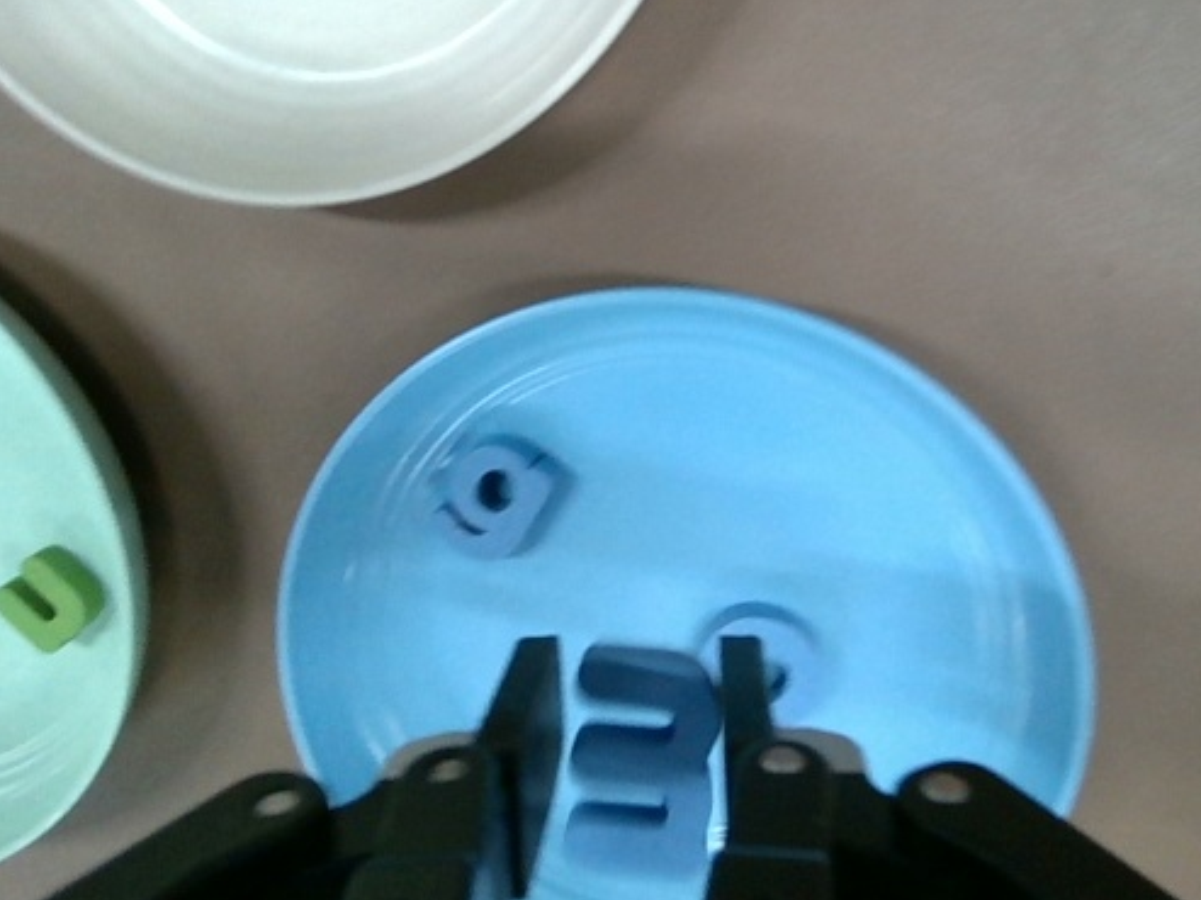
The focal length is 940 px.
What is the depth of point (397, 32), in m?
0.223
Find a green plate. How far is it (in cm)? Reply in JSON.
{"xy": [23, 480], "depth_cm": 25.8}
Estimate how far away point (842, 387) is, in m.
0.217
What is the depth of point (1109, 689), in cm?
24.1
